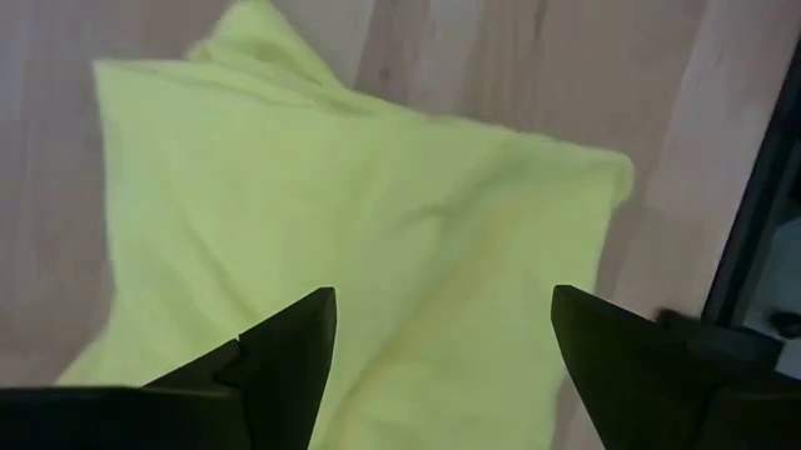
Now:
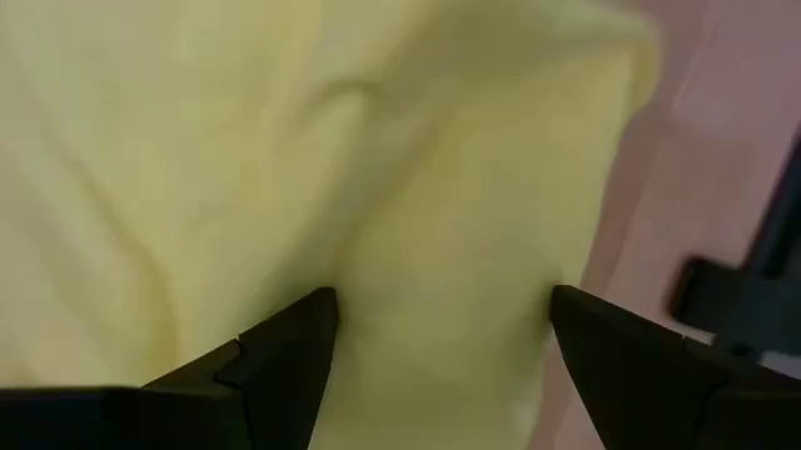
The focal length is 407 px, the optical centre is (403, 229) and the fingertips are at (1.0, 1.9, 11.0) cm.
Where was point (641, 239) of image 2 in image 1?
[624, 297]
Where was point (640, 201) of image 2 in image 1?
[622, 269]
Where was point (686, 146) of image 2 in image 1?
[655, 227]
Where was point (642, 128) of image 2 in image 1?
[623, 213]
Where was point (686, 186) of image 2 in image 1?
[656, 257]
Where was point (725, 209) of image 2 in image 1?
[685, 274]
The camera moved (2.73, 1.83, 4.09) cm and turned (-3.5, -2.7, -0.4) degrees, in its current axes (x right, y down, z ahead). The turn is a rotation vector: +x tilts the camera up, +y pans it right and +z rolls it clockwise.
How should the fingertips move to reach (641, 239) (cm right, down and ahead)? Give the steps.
In image 1: (624, 297)
Lens distortion: small
Corrected for the turn = (624, 297) rotated by (3.5, 2.7, 0.4) degrees = (647, 275)
Parallax in y = 275 - 239 = 36 px
Pixels from centre = 275 - 229 = 46 px
Depth = (focal length * move down - pixels from centre * move ahead) / parallax = (407 * 1.83 - 46 * 4.09) / 36 = (744.81 - 188.14) / 36 = 556.67 / 36 = 15.5 cm
Right of the camera = (x - centre x) * depth / focal length = (641 - 403) * 15.5 / 407 = 9.1 cm
Down from the camera = (y - centre y) * depth / focal length = (239 - 229) * 15.5 / 407 = 0.4 cm
From the fingertips = (right, down, depth) - fingertips = (9.1, 0.4, 15.5) - (1.0, 1.9, 11.0) = (8.1, -1.5, 4.5) cm
Is that point where the fingertips would close? no
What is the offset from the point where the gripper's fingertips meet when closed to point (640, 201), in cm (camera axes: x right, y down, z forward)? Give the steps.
In image 1: (622, 269)
Lens distortion: small
Corrected for the turn = (622, 269) rotated by (3.5, 2.7, 0.4) degrees = (646, 246)
Parallax in y = 246 - 201 = 45 px
Pixels from centre = 246 - 229 = 17 px
Depth = (focal length * move down - pixels from centre * move ahead) / parallax = (407 * 1.83 - 17 * 4.09) / 45 = (744.81 - 69.53) / 45 = 675.28 / 45 = 15.0 cm
Right of the camera = (x - centre x) * depth / focal length = (640 - 403) * 15.0 / 407 = 8.7 cm
Down from the camera = (y - centre y) * depth / focal length = (201 - 229) * 15.0 / 407 = -1.0 cm
From the fingertips = (right, down, depth) - fingertips = (8.7, -1.0, 15.0) - (1.0, 1.9, 11.0) = (7.7, -2.9, 4.0) cm
Is that point where the fingertips would close? no
